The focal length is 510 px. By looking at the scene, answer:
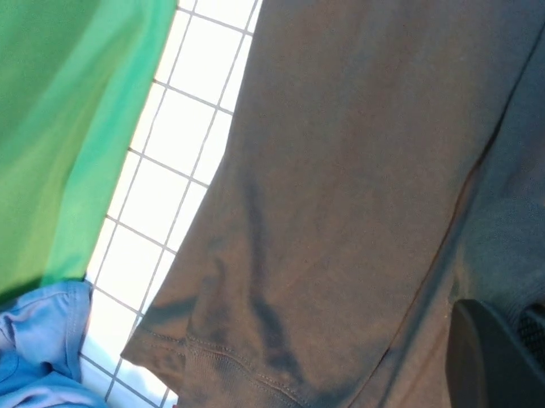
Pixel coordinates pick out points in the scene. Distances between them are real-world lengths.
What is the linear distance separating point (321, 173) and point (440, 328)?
0.104 metres

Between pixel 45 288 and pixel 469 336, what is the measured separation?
12.08 inches

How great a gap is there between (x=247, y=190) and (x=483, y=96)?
0.453 ft

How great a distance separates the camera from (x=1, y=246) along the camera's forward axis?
0.331m

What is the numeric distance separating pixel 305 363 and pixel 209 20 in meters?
0.216

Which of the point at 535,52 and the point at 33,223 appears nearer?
the point at 535,52

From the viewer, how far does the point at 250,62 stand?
0.309 metres

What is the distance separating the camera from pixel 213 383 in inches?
12.01

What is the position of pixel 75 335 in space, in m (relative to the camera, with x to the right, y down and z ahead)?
(-0.129, 0.087, 0.344)

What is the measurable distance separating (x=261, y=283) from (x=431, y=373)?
0.104 meters

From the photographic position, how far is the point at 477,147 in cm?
25.5

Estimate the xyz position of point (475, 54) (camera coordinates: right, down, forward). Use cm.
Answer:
(10.3, -7.6, 25.9)

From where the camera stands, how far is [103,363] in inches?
13.50

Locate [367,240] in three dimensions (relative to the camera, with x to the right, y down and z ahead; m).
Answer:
(0.051, 0.020, 0.273)

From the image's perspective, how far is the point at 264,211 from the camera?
0.298 metres

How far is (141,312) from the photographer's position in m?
0.333

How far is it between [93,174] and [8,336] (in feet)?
0.388

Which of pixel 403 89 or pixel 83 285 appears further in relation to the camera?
pixel 83 285

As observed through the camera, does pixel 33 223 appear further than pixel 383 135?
Yes

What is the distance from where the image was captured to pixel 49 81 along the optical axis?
308 mm

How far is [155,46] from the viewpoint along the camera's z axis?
333mm
